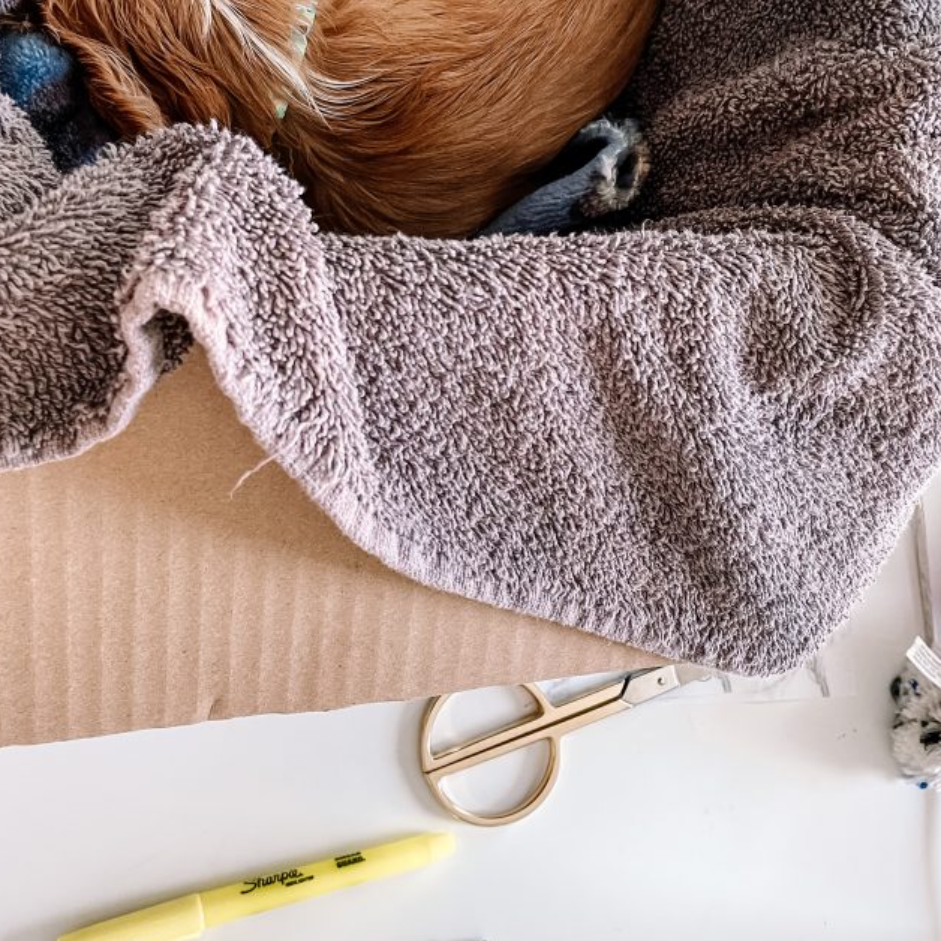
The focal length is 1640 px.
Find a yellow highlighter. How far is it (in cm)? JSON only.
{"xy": [243, 899], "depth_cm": 54.1}
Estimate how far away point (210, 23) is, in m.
0.51
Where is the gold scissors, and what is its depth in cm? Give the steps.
Location: (537, 731)
Edges: (429, 782), (705, 670)
Apparent span = √((705 − 429)² + (782 − 670)²) = 298 px
Physical span ≈ 10.4 cm
Depth = focal length × physical span ÷ apparent span = 1640 × 10.4 ÷ 298 = 57.2 cm
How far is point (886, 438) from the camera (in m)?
0.47
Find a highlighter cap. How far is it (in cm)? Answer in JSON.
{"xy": [132, 934], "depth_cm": 53.1}
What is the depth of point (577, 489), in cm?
44.6
